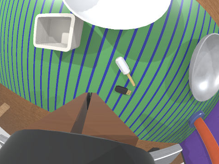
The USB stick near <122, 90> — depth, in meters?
0.255 meters.
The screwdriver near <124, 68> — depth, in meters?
0.221 meters.
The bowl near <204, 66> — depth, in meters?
0.217 meters.
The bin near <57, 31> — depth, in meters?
0.199 meters.
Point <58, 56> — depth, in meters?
0.230 meters.
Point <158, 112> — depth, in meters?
0.299 meters.
